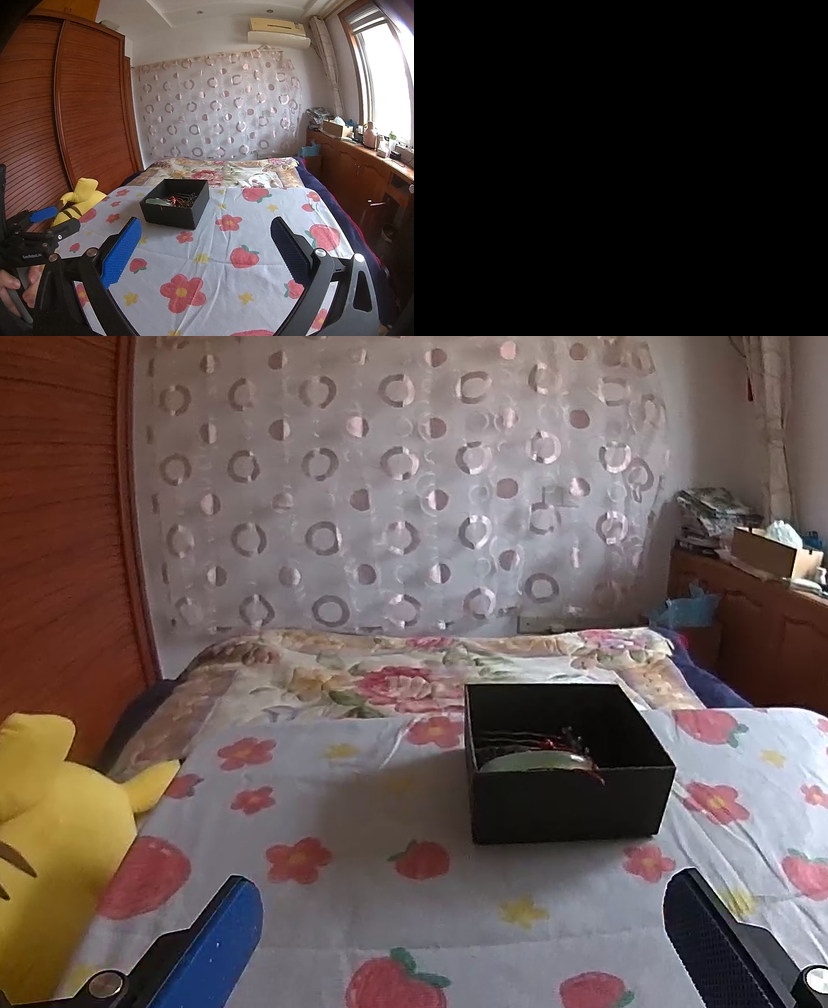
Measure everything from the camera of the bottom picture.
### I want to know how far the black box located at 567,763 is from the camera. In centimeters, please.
Somewhere near 27.5 cm.

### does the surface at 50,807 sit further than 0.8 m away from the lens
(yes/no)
no

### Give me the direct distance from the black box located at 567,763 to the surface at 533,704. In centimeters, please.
About 11.9 cm apart.

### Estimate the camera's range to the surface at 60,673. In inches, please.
Roughly 32.1 in from the viewpoint.

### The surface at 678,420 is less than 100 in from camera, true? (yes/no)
yes

